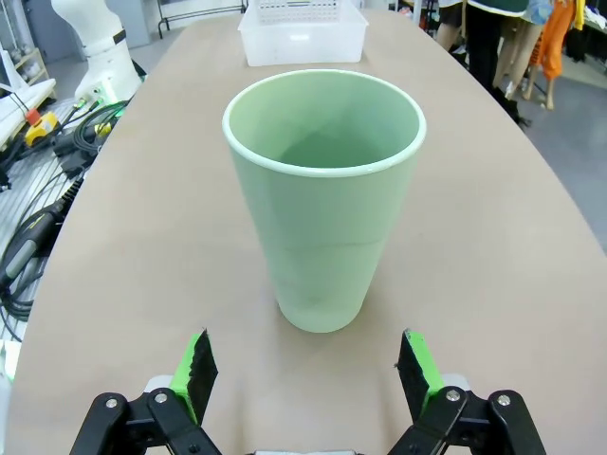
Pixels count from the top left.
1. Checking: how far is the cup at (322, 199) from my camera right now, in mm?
127
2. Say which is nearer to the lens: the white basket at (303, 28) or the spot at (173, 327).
spot at (173, 327)
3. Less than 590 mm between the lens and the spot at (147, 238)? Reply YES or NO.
YES
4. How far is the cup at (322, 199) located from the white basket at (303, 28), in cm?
46.9
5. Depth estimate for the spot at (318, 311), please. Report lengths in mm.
213
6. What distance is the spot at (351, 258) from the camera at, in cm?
16.3
